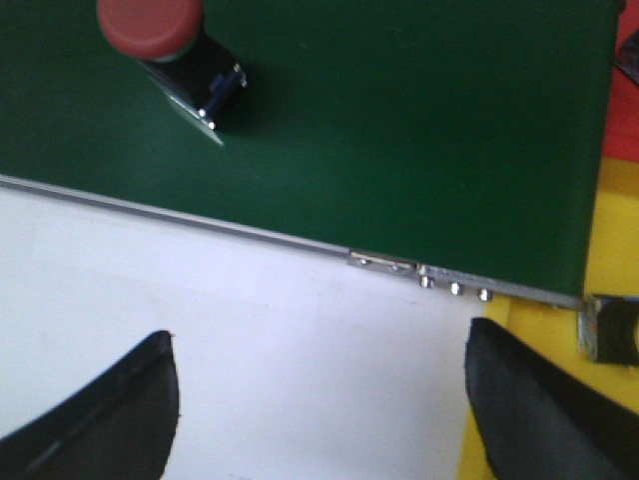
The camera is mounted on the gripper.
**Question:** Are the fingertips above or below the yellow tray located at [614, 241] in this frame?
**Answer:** below

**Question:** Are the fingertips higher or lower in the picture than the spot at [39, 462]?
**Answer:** higher

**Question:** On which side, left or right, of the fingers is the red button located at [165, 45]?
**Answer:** left

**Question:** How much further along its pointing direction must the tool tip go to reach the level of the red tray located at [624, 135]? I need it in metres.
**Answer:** around 0.212 m

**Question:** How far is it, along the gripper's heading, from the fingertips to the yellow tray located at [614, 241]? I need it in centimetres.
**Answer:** around 18.1 cm

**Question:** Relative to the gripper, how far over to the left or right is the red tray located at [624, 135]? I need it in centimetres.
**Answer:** right 18.7 cm

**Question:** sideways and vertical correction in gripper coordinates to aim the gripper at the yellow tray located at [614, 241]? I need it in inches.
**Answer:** right 6.9 in and down 1.6 in

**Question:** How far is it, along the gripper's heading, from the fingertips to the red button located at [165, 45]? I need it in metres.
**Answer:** around 0.090 m

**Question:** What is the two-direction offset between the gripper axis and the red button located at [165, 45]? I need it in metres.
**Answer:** left 0.058 m and up 0.070 m

